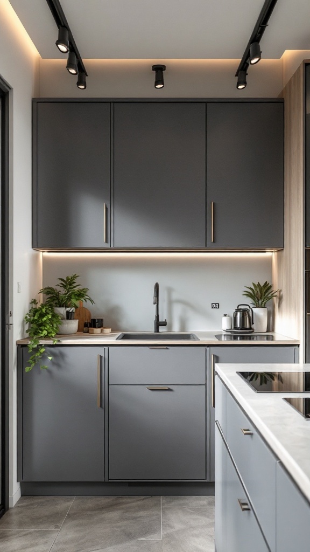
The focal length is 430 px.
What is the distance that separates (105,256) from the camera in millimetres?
3328

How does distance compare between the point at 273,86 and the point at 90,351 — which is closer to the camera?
the point at 90,351

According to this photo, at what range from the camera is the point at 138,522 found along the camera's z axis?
2363 millimetres

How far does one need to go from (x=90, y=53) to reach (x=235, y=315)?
216 cm

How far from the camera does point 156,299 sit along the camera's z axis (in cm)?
314

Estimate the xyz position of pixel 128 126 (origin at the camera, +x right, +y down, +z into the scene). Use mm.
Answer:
(-182, -1042, 2969)

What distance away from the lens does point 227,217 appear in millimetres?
2977

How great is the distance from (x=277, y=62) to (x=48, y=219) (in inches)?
83.5

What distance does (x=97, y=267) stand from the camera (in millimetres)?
3326

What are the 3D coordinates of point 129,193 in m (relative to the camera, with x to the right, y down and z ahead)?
(-0.18, -0.57, 2.97)

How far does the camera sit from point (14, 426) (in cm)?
263

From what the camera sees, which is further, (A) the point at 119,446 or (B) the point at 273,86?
(B) the point at 273,86

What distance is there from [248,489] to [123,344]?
1.55m

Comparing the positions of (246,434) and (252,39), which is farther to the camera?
(252,39)

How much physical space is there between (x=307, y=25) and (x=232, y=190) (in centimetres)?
110

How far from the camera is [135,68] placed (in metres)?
3.28

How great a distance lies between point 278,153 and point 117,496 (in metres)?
2.52

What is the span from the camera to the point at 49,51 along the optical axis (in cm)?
306

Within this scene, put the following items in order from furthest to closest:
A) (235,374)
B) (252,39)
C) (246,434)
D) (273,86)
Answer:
(273,86)
(252,39)
(235,374)
(246,434)

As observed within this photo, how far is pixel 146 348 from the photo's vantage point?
8.86 ft

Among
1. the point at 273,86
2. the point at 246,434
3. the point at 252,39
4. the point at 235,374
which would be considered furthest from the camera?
the point at 273,86

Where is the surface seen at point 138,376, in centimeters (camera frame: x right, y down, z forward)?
(-10, 64, 270)

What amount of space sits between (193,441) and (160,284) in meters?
1.18
